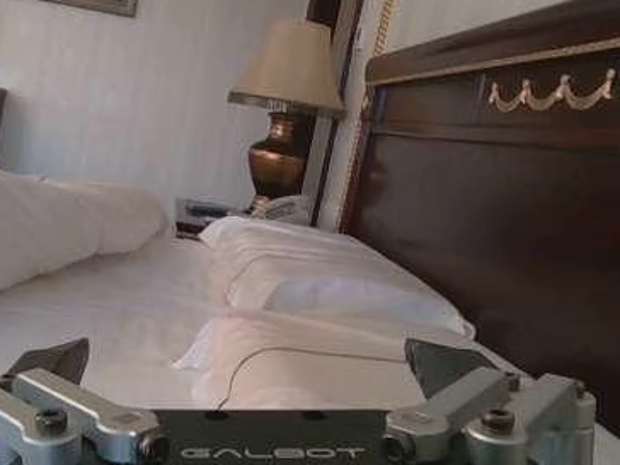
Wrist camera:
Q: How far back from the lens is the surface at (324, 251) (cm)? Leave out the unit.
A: 147
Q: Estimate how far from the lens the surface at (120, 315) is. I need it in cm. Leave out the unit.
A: 106
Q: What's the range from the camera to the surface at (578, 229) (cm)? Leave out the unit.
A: 99
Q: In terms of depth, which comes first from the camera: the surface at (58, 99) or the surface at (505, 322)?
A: surface at (505, 322)
